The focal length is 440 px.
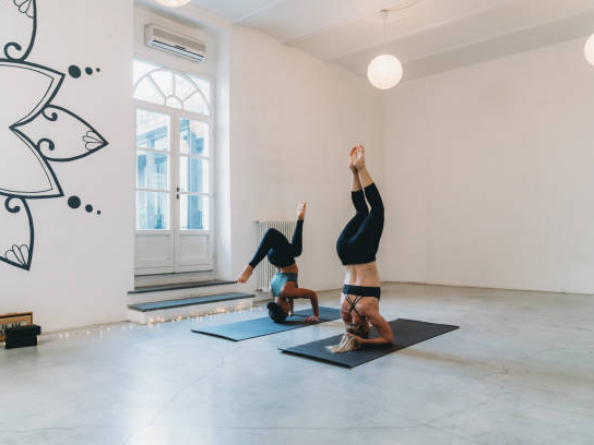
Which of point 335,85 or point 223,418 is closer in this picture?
point 223,418

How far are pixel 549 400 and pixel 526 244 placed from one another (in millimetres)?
5293

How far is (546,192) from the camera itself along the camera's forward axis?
275 inches

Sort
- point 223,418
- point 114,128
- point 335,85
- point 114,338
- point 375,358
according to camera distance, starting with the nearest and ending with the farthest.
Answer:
point 223,418 → point 375,358 → point 114,338 → point 114,128 → point 335,85

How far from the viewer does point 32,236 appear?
4.13 metres

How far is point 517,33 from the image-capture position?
6467mm

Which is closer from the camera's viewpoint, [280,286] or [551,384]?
[551,384]

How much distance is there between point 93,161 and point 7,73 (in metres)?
1.08

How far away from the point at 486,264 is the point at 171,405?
6513mm

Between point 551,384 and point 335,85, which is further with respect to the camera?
point 335,85

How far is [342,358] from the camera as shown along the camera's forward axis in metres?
3.20

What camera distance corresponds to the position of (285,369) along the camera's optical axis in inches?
118

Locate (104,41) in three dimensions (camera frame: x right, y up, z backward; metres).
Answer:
(-2.07, 1.94, -4.71)

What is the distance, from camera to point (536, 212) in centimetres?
708

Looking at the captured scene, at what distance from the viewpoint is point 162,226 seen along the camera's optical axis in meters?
5.61

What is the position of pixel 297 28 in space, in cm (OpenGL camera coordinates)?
(1, 274, -627)

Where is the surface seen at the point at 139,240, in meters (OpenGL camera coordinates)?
(-1.93, -0.22, -5.37)

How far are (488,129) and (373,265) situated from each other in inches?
206

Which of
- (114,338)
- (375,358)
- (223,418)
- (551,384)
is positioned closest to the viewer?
(223,418)

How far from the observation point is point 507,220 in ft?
24.2

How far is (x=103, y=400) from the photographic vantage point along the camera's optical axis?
2.42 metres

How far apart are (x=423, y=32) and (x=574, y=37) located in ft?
7.61

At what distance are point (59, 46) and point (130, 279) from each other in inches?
98.8
